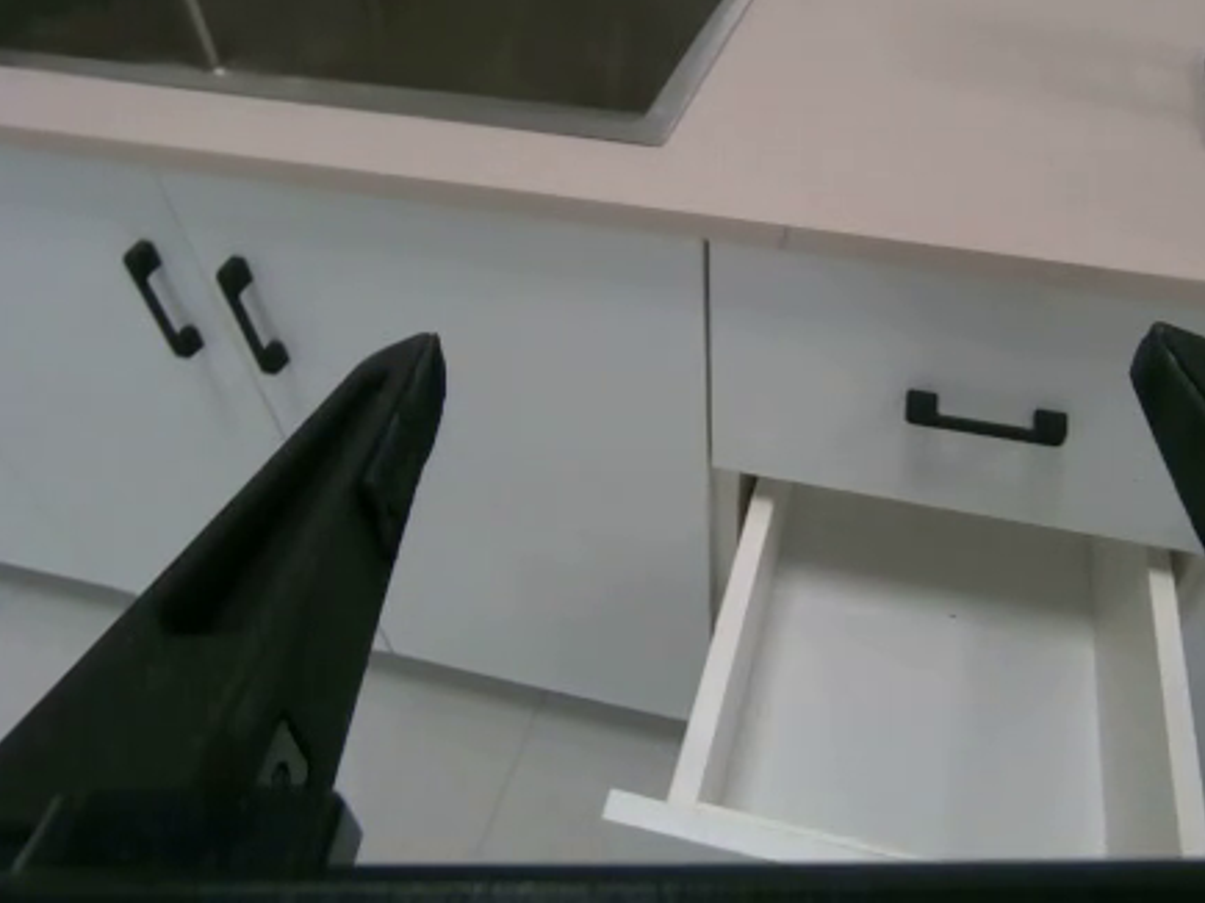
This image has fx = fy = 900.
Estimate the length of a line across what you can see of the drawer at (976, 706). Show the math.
Actual size ≈ 32.6 cm
Opposite edges: (707, 659), (1193, 744)
Size in pixels = √((1193 − 707)² + (744 − 659)²) = 493 px
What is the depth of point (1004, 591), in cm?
81.5
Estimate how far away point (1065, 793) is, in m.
0.698
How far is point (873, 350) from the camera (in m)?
0.576
